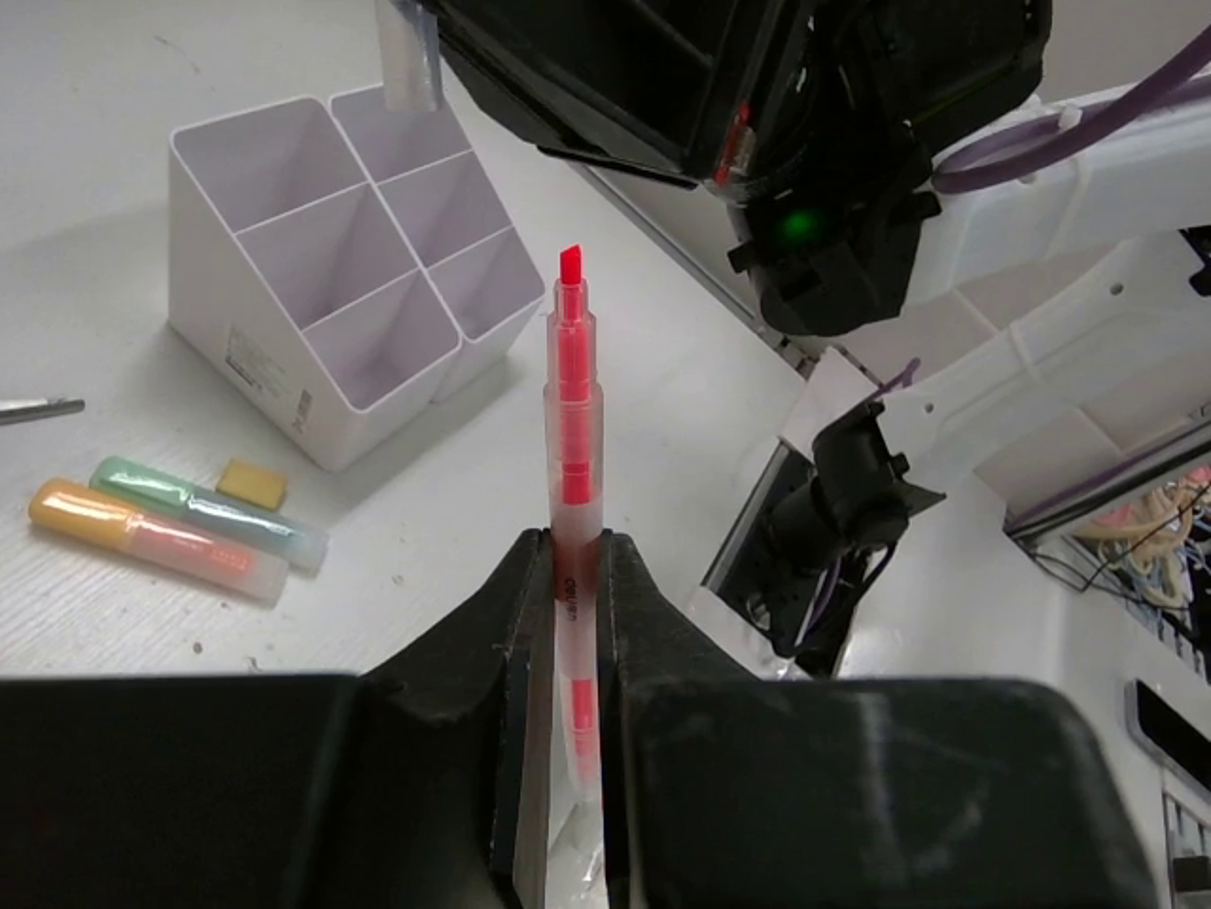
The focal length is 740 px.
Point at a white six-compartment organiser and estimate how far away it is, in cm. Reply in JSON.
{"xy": [354, 275], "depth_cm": 46.1}
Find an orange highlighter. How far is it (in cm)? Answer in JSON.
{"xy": [65, 506], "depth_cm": 34.9}
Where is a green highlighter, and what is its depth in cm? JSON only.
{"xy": [120, 478], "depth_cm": 36.8}
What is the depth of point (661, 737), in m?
0.033
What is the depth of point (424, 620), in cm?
42.8
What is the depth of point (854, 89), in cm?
25.1
